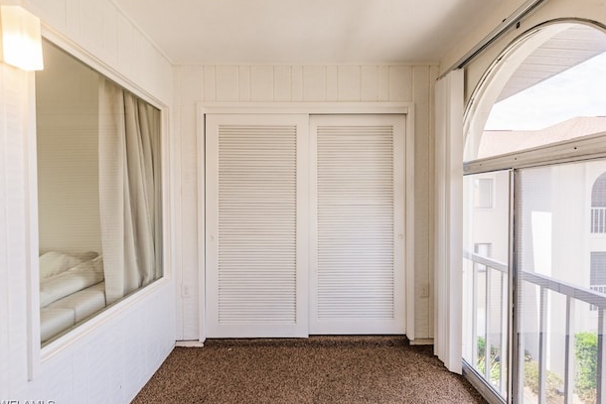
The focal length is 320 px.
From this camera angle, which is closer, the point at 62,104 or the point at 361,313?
the point at 62,104

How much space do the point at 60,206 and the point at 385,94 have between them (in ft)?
8.19

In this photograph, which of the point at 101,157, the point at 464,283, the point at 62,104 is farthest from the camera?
the point at 464,283

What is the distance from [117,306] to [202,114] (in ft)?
5.49

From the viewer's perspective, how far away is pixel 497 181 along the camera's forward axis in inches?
80.4

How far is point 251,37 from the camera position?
2.33m

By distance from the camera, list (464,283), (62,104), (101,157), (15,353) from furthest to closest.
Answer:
(464,283), (101,157), (62,104), (15,353)

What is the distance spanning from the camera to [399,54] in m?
2.61

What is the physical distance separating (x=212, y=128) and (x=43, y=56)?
146 cm

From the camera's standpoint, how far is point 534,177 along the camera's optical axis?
1706 millimetres

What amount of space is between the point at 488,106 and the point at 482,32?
484 millimetres

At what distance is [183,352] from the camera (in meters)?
2.68

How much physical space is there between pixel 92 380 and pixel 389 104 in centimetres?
282

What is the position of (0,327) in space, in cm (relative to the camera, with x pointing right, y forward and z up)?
(-110, 116, -46)

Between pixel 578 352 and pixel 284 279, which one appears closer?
pixel 578 352

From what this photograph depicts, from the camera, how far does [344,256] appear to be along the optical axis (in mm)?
2867

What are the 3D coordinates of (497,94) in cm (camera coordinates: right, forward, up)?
(130, 212, 72)

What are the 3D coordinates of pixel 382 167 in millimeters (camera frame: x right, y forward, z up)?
(718, 2852, 312)

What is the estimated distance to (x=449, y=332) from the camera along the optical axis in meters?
2.37

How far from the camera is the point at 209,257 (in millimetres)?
2844

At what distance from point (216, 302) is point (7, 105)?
82.6 inches

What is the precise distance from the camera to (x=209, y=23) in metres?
2.13

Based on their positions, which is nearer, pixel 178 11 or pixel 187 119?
pixel 178 11
